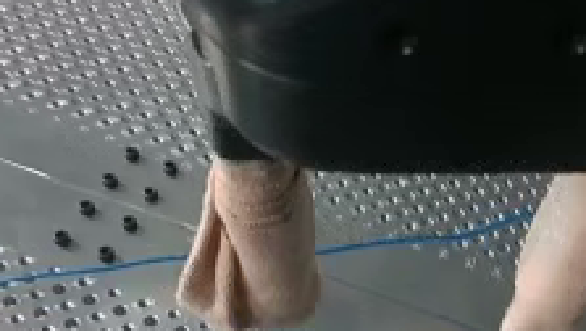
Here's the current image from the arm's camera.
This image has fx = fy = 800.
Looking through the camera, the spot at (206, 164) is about 60 centimeters away.
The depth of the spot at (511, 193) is 61 centimeters.
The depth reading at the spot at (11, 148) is 59 centimeters.
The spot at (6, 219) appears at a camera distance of 54 centimeters.
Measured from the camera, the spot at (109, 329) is 49 centimeters away.
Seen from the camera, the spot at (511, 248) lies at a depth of 57 centimeters.
